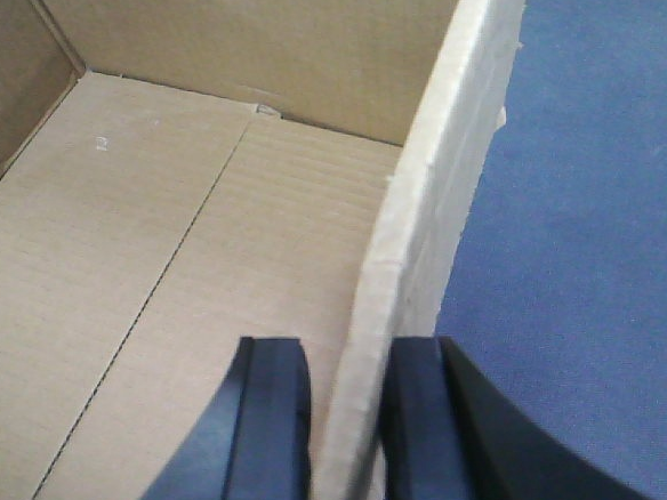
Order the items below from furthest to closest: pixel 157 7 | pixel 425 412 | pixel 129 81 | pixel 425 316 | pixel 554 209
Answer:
pixel 554 209
pixel 129 81
pixel 157 7
pixel 425 316
pixel 425 412

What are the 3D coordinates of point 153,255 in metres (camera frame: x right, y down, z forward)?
(-0.104, 0.003, 0.329)

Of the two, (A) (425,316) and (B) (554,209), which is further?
(B) (554,209)

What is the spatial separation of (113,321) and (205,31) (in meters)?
0.171

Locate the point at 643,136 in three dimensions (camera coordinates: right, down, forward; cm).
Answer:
(29.3, -10.8, 53.1)

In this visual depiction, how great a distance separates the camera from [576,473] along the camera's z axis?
0.226 ft

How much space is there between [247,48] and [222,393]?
270 mm

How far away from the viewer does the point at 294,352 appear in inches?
3.86

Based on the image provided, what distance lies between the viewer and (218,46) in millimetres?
329

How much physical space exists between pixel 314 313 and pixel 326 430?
21.1 cm

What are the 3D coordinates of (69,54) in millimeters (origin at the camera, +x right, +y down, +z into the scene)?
(-180, -134, 384)

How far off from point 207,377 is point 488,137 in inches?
7.20

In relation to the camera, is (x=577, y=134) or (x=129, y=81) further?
(x=577, y=134)

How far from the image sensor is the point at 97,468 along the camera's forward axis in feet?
0.911

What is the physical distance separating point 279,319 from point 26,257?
15.8 cm

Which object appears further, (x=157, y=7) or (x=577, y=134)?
(x=577, y=134)

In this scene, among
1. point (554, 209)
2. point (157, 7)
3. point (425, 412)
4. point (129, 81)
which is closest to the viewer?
point (425, 412)

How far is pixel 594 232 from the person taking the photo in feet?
1.569

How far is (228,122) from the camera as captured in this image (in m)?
0.364

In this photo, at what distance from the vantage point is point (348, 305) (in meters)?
0.303

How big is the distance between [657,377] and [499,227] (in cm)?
16.1

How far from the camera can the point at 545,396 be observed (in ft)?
1.340

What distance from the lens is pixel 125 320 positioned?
31.2 cm
